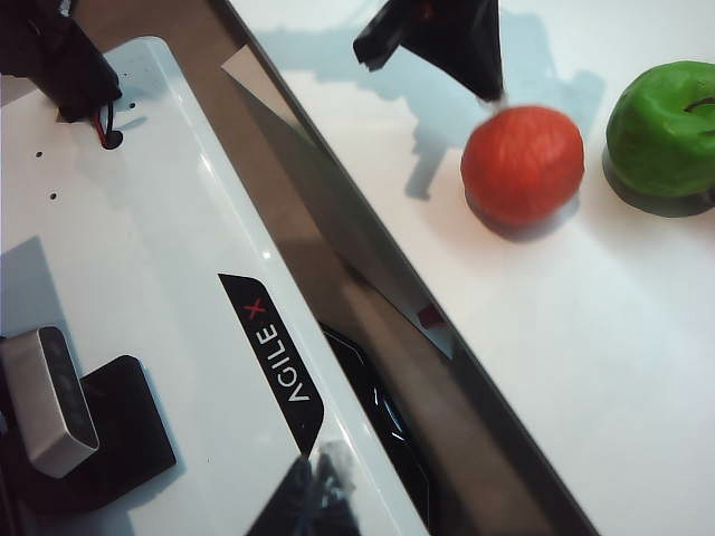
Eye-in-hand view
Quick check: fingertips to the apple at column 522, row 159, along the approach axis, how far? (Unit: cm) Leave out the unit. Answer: 22.1
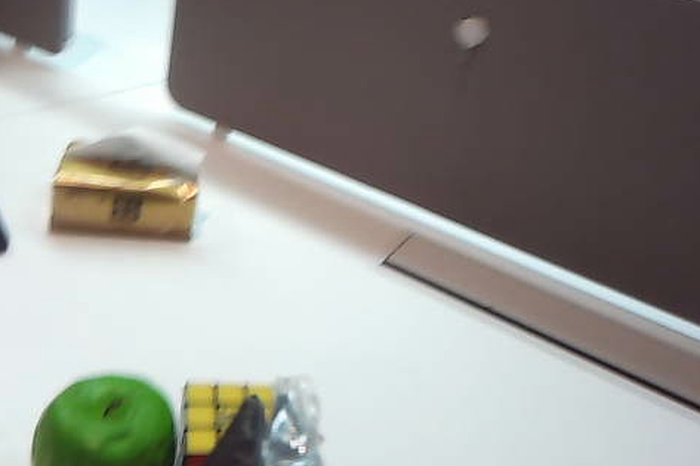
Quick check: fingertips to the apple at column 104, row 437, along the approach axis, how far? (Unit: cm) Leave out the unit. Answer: 16.1
